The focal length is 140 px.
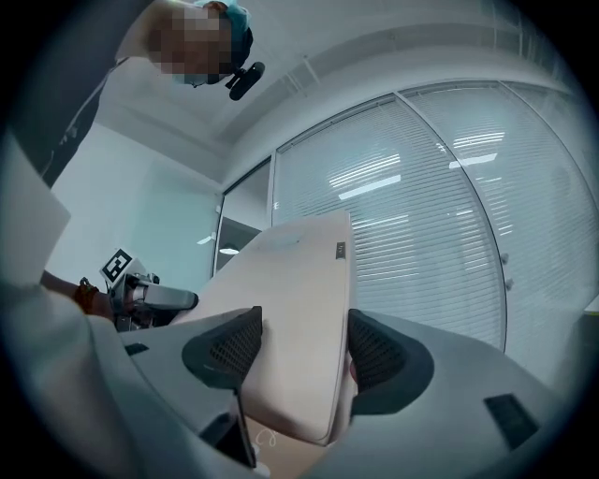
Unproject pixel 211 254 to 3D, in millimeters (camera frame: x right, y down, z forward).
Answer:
(-1000, 183, 1424)

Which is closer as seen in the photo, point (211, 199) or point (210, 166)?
point (211, 199)

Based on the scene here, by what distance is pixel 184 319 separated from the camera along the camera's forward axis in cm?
12.3

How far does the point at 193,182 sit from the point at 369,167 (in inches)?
71.89

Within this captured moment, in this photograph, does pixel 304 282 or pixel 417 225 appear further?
pixel 417 225

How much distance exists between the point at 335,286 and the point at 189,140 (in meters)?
2.590

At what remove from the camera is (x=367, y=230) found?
23.66 inches

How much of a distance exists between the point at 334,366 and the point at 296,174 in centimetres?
107.1

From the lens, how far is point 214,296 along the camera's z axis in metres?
0.144

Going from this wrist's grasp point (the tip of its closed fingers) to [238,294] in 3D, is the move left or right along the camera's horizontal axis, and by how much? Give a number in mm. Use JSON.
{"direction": "left", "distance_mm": 56}

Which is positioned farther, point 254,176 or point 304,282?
point 254,176

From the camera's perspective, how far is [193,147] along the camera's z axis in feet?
5.064

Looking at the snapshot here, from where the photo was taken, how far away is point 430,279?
0.404m

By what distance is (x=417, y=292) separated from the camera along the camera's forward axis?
1.375 feet

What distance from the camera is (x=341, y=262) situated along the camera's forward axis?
13.0cm

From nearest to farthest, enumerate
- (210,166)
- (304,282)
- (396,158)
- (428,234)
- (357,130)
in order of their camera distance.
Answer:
1. (304,282)
2. (428,234)
3. (396,158)
4. (357,130)
5. (210,166)

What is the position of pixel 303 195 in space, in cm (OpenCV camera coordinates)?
(2.1, -28.1, 88.5)

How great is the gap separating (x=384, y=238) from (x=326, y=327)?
1.880 ft

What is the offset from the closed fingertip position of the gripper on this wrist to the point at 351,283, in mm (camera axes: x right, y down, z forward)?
(51, -15, 8)

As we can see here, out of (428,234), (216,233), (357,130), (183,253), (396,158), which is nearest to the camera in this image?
(428,234)

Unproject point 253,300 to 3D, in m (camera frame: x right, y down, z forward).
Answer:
(-0.043, 0.057, 0.120)

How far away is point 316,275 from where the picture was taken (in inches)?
4.96

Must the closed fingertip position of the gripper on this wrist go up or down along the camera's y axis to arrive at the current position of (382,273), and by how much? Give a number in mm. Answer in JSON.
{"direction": "down", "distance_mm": 89}

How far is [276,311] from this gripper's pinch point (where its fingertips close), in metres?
0.015

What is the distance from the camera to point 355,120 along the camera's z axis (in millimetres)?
811

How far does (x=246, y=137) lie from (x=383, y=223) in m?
2.233

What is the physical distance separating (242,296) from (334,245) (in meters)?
0.108
